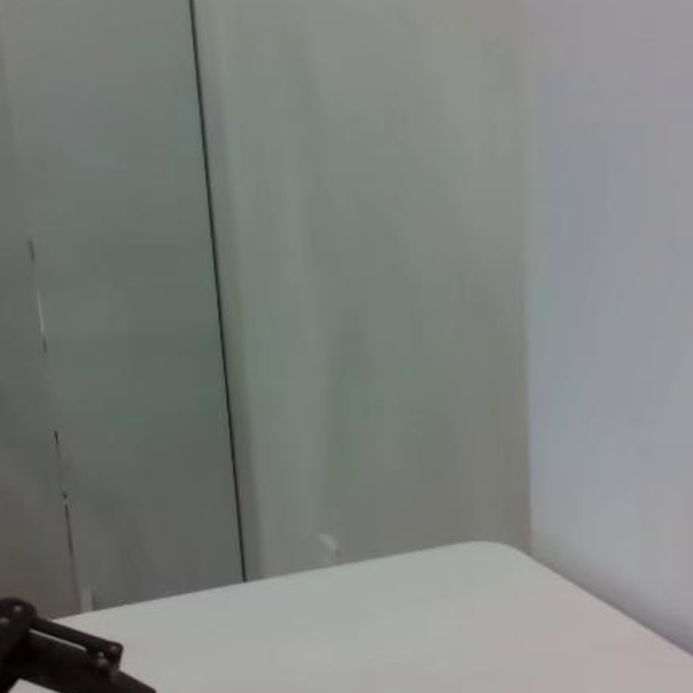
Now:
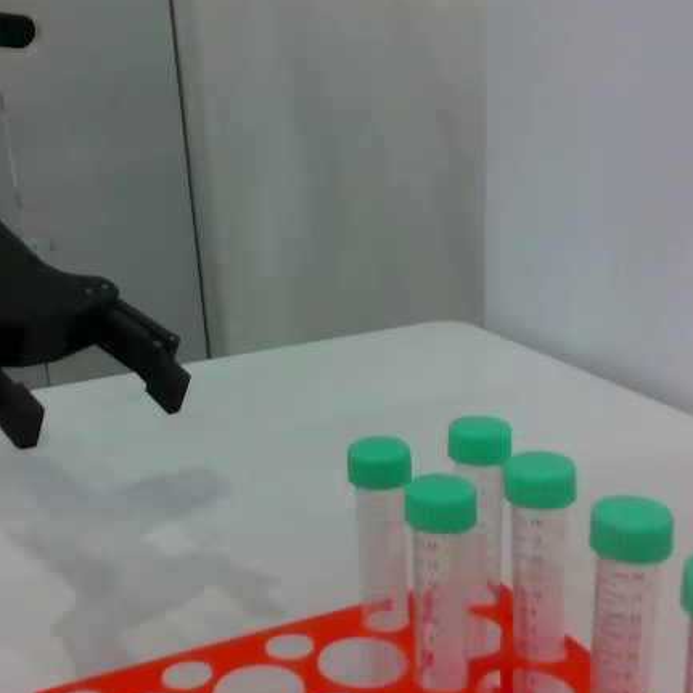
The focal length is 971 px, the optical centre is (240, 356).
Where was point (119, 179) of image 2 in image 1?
[151, 341]
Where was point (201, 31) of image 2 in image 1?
[236, 197]
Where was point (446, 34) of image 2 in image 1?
[489, 221]
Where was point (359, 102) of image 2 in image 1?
[397, 281]
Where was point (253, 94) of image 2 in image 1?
[287, 262]
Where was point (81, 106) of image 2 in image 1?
[113, 269]
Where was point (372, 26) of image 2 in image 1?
[409, 206]
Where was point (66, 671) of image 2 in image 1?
out of view
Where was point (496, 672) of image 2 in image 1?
out of view
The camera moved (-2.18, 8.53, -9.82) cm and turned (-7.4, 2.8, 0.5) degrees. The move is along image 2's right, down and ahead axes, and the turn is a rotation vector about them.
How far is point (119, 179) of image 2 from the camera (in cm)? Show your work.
Match in image 1: (151, 341)
Lens distortion: small
Corrected for the turn = (151, 341) rotated by (7.4, -2.8, -0.5) degrees = (101, 215)
Shift in y = 215 - 179 = 36 px
Pixels from centre = 215 - 356 = -141 px
Depth = (focal length · move down - pixels from centre · move ahead) / shift = (971 · 8.53 - (-141) · (-9.82)) / 36 = (8282.63 - 1384.62) / 36 = 6898.01 / 36 = 191.6 cm
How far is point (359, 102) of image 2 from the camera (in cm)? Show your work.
Match in image 1: (397, 281)
Lens distortion: small
Corrected for the turn = (397, 281) rotated by (7.4, -2.8, -0.5) degrees = (350, 153)
Shift in y = 153 - 102 = 51 px
Pixels from centre = 153 - 356 = -203 px
Depth = (focal length · move down - pixels from centre · move ahead) / shift = (971 · 8.53 - (-203) · (-9.82)) / 51 = (8282.63 - 1993.46) / 51 = 6289.17 / 51 = 123.3 cm
